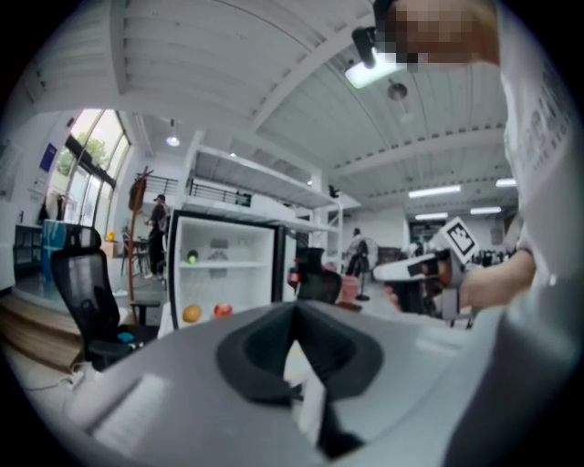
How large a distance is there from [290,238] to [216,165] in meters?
0.989

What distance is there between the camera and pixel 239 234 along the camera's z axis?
2.324ft

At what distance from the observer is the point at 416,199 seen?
3421 mm

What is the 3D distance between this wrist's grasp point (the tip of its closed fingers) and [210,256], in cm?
64.2

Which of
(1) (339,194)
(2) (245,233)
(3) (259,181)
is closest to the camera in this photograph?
(2) (245,233)

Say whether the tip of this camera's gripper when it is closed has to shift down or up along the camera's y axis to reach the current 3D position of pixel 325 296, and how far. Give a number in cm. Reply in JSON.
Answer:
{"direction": "down", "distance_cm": 30.8}

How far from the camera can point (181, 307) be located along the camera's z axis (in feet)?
1.164

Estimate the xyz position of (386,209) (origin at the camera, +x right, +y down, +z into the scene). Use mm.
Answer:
(3351, -875, 4363)

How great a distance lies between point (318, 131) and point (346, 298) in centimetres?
267.8

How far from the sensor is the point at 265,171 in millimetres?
1200

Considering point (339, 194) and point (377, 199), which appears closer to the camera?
point (377, 199)

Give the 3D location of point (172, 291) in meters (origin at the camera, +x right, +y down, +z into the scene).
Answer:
(-0.390, 0.187, 0.339)

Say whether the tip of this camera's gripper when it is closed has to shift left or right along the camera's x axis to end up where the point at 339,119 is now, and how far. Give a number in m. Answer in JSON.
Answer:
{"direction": "right", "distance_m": 0.639}

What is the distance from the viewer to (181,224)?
382 mm

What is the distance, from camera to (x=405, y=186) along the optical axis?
2997 millimetres

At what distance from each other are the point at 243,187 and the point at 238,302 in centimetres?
137.0

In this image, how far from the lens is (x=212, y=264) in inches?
17.54

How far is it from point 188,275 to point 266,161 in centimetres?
315.9

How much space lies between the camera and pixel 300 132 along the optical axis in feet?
6.125

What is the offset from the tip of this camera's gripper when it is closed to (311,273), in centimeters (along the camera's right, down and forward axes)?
(10.3, 18.6, 69.6)

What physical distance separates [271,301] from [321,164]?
2665mm

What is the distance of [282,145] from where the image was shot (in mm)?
1946

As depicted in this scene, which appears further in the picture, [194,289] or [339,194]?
[339,194]

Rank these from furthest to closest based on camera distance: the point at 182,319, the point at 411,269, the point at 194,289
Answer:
the point at 194,289, the point at 182,319, the point at 411,269

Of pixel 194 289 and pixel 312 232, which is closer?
pixel 194 289

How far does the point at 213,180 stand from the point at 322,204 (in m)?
1.583

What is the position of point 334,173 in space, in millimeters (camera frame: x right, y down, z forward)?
(886, -1288, 2752)
